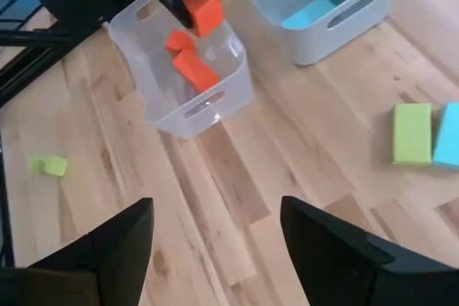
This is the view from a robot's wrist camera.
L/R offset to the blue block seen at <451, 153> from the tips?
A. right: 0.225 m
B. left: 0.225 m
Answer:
A. right: 0.225 m
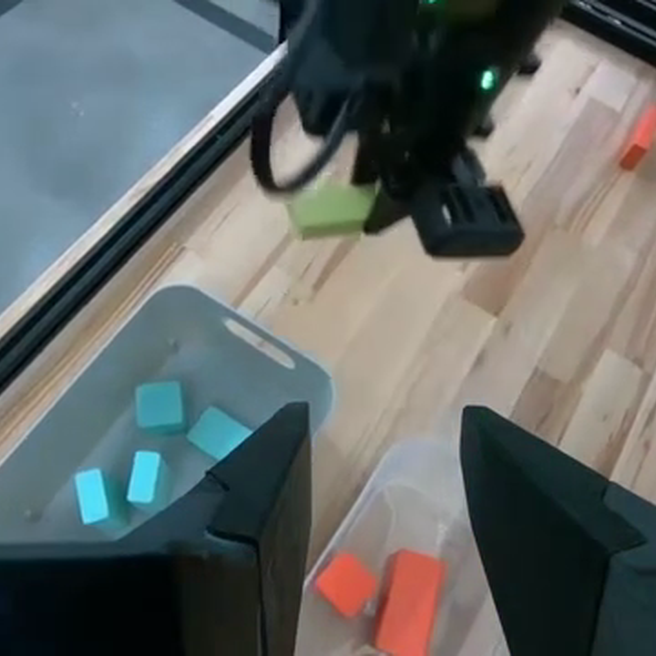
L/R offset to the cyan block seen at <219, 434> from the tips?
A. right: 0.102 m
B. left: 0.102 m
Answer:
B. left: 0.102 m
